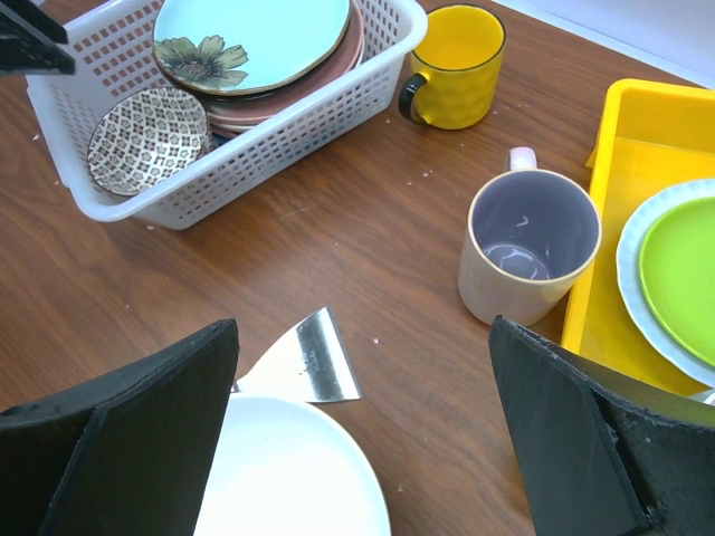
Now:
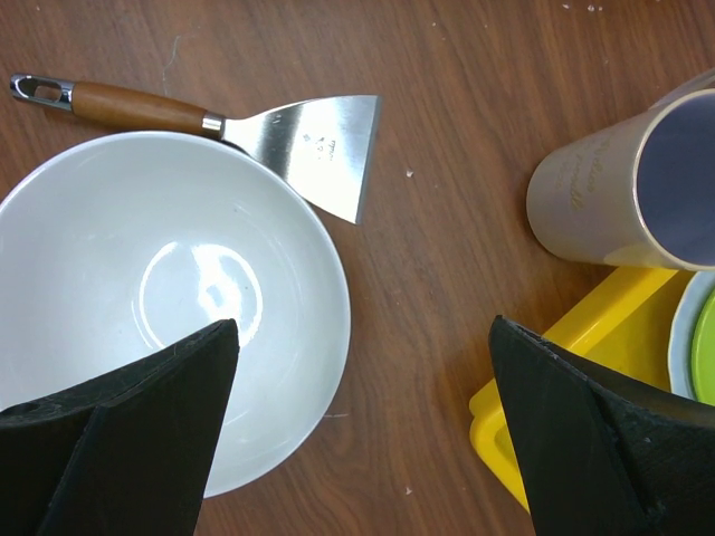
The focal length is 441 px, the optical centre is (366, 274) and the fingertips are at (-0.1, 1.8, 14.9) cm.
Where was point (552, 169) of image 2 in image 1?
[464, 277]
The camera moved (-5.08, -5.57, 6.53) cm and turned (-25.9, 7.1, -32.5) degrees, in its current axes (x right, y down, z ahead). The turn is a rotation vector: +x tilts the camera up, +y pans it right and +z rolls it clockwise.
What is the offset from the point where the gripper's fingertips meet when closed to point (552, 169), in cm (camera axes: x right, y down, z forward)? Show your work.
Match in image 1: (464, 277)
Lens distortion: small
Without the rotation = (464, 277) rotated by (25.9, -7.1, 32.5) degrees = (455, 120)
Shift in x = 455 - 552 = -97 px
Pixels from centre = 455 - 366 = 89 px
Depth = (focal length * move right - pixels from centre * move ahead) / shift = (441 * (-5.08) - 89 * 6.53) / (-97) = (-2240.28 - 581.17) / (-97) = -2821.45 / (-97) = 29.1 cm
Right of the camera = (x - centre x) * depth / focal length = (552 - 366) * 29.1 / 441 = 12.3 cm
Down from the camera = (y - centre y) * depth / focal length = (169 - 274) * 29.1 / 441 = -6.9 cm
Offset = (right, down, depth) - fingertips = (12.3, -6.9, 29.1) - (-0.1, 1.8, 14.9) = (12.4, -8.7, 14.2) cm
Would closing now pinch that exact spot? no
